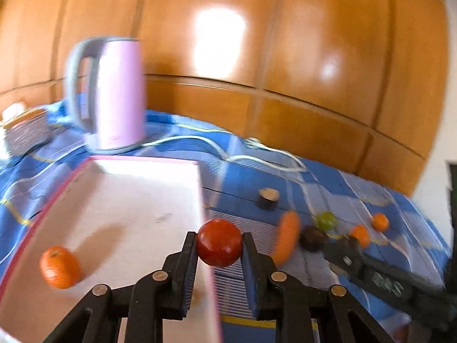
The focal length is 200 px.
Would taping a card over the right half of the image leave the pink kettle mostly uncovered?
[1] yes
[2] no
1
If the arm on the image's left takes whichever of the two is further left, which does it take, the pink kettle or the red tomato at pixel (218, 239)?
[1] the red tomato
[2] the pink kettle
2
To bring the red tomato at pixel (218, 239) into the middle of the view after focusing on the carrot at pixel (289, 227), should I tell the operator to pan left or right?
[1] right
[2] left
2
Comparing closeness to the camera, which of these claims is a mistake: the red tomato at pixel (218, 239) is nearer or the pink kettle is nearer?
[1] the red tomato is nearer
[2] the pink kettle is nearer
2
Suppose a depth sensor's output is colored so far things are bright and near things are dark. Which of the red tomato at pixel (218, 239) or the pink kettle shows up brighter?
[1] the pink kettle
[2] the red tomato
1
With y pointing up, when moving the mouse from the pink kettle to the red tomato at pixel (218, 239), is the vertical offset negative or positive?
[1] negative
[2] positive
1
